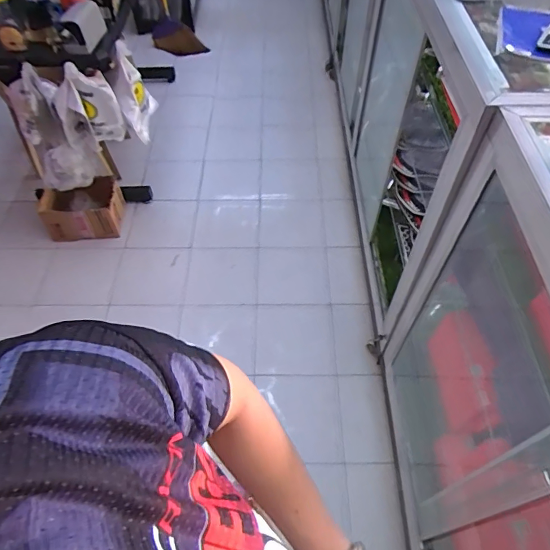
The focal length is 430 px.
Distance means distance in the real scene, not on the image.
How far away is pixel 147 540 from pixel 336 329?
157.5cm

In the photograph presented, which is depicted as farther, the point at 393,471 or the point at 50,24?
the point at 50,24

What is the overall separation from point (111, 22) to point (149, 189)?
742mm

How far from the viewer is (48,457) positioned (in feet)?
0.604

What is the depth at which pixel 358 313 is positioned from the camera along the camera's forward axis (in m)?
1.764

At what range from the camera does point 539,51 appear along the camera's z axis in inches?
32.81

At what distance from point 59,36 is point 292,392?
1517 mm

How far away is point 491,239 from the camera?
895 mm

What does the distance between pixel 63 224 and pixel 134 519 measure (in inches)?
74.66

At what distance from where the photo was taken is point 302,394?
5.266ft

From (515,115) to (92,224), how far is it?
64.90 inches

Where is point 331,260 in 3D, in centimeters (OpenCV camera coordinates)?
(26.3, -7.0, 202.0)

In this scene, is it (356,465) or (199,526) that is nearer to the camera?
(199,526)

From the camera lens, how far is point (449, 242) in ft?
3.152

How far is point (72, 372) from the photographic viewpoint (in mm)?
211

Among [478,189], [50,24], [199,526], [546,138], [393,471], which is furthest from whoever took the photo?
[50,24]

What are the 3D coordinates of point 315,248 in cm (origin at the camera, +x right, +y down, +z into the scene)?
(19.5, -12.5, 204.9)

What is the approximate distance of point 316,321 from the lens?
1.781m

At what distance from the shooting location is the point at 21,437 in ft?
0.608

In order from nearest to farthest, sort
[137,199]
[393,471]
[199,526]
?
[199,526] < [393,471] < [137,199]

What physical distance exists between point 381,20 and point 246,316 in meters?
1.437

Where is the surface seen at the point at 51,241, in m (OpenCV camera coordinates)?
(-0.993, -0.149, 1.913)
